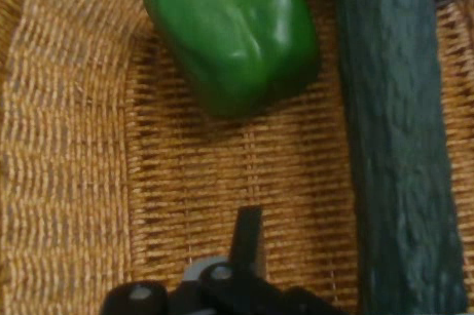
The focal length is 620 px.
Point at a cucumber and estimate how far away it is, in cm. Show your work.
Position in the image: (396, 124)
Opposite edges: (344, 95), (441, 87)
Apparent size = sqrt((441 - 344)**2 + (95 - 87)**2) = 97 px
Actual size ~ 3.3 cm
Depth = focal length * actual size / apparent size = 620 * 3.3 / 97 = 21.1 cm
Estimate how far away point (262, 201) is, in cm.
28.3
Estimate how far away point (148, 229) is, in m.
0.285
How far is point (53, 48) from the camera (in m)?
0.292
